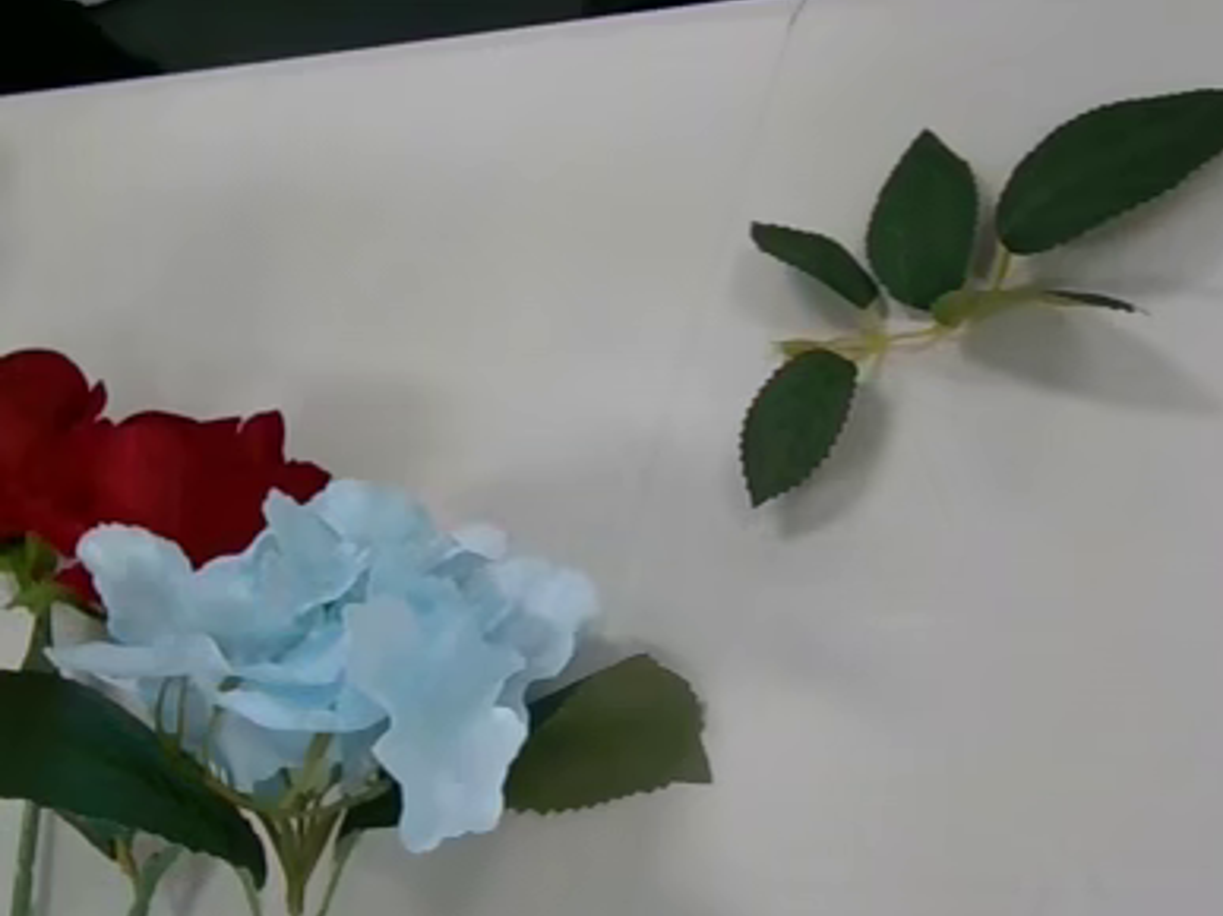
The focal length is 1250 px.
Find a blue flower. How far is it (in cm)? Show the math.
Location: (355, 617)
Edge pixels: (84, 547), (527, 724)
Span in pixels = √((527 - 84)² + (724 - 547)²) = 477 px
Actual span ≈ 11.5 cm
Depth = focal length · actual span / span in pixels = 1250 · 11.5 / 477 = 30.1 cm
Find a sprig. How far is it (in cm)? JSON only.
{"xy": [924, 232], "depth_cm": 33.1}
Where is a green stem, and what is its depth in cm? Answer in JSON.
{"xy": [150, 879], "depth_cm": 39.1}
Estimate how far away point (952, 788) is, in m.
0.287
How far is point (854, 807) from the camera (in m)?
0.296
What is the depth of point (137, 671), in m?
0.294
